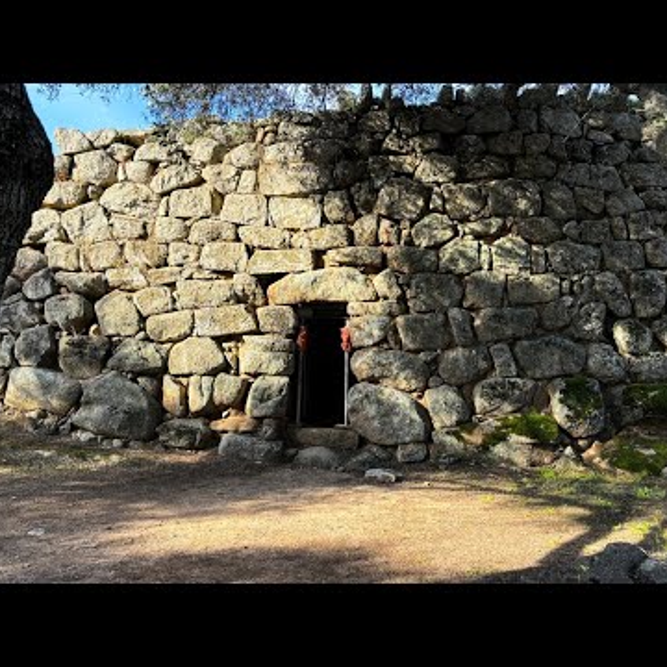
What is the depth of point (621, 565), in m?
3.56
